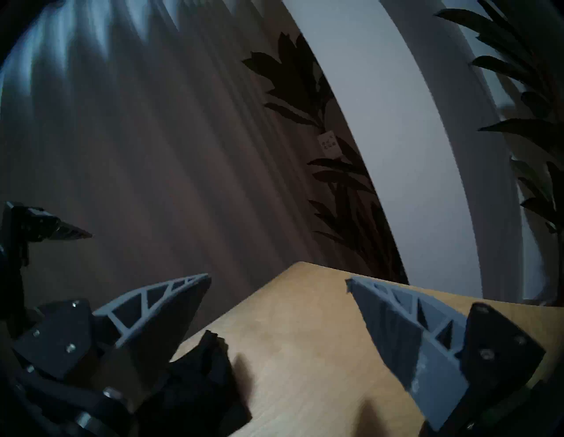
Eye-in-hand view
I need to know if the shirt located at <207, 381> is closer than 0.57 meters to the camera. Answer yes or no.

yes

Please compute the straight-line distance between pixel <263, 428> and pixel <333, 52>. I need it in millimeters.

673 millimeters

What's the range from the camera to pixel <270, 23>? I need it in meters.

1.18 meters

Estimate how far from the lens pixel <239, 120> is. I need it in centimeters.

106 centimeters

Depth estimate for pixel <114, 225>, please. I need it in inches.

32 inches

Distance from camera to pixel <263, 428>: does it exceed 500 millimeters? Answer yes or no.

no

